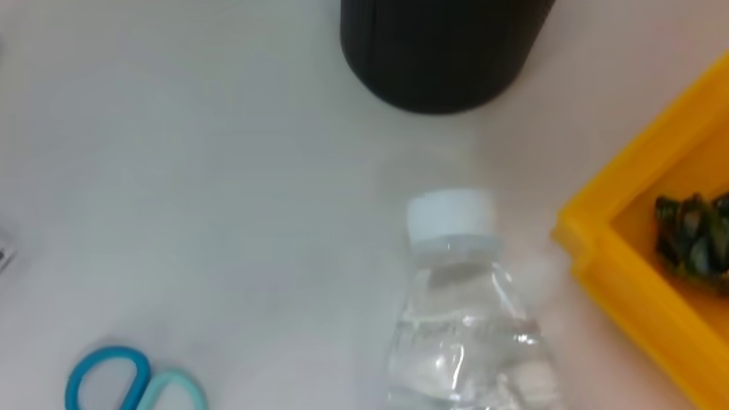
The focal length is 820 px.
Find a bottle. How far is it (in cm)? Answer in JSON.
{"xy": [471, 387], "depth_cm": 26.2}
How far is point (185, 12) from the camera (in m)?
0.354
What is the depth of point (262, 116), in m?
0.337
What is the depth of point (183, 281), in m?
0.316
